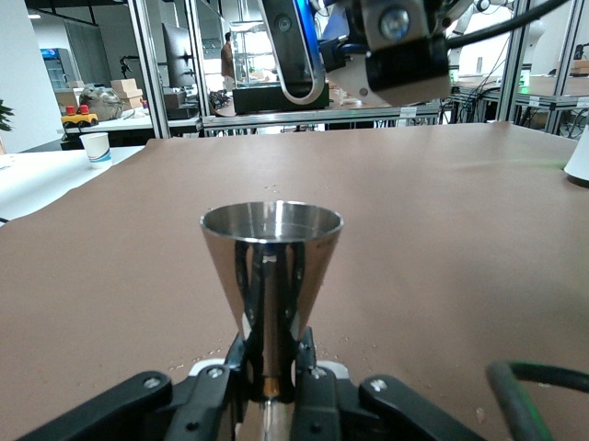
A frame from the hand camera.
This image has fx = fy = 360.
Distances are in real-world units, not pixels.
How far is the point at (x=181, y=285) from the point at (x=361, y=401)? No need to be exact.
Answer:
Going straight from the point at (x=181, y=285) to the point at (x=361, y=401) covers 31 centimeters.
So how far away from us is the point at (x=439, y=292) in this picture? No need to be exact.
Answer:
The z-distance from the camera to the point at (x=439, y=292) is 35 centimeters.
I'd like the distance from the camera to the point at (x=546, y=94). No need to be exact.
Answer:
The depth of the point at (x=546, y=94) is 201 centimeters.
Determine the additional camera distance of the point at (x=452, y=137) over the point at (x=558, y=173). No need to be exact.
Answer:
Measured from the camera, the point at (x=452, y=137) sits behind the point at (x=558, y=173) by 35 centimeters.
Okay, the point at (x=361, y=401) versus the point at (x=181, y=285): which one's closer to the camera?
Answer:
Measured from the camera, the closer of the point at (x=361, y=401) and the point at (x=181, y=285) is the point at (x=361, y=401).
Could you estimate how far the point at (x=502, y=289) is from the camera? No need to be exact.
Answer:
In this image, the depth of the point at (x=502, y=289) is roughly 35 centimeters.
